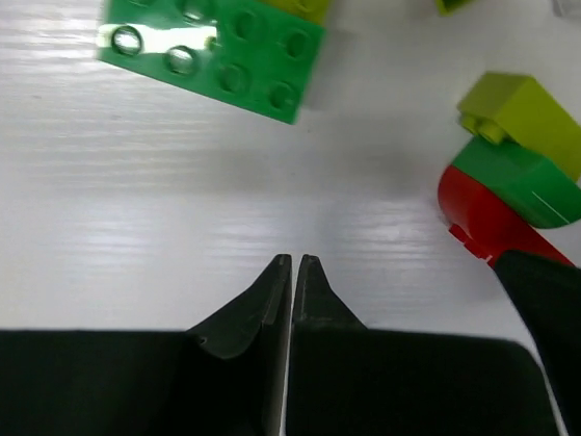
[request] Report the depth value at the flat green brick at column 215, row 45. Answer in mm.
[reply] 123 mm
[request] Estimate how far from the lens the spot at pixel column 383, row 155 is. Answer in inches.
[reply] 7.0 in
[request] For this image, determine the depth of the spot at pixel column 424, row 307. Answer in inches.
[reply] 8.3 in
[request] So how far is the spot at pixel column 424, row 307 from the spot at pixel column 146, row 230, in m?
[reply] 0.144 m
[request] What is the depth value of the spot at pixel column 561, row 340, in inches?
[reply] 4.9 in
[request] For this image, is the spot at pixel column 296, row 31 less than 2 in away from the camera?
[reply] no
